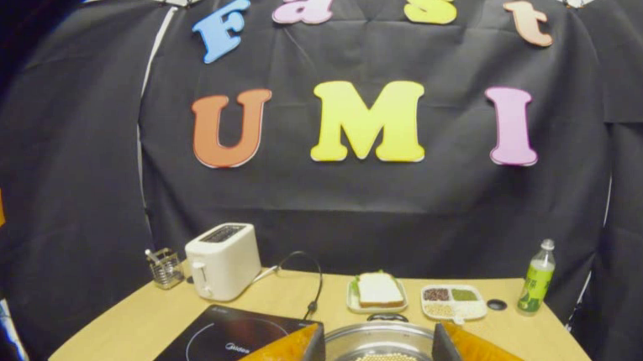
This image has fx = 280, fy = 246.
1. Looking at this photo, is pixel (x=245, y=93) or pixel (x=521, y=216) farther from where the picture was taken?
Pixel (x=245, y=93)
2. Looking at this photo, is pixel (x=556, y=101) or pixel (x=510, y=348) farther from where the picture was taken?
Pixel (x=556, y=101)
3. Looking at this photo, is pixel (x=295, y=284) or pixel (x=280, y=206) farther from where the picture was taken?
Pixel (x=280, y=206)
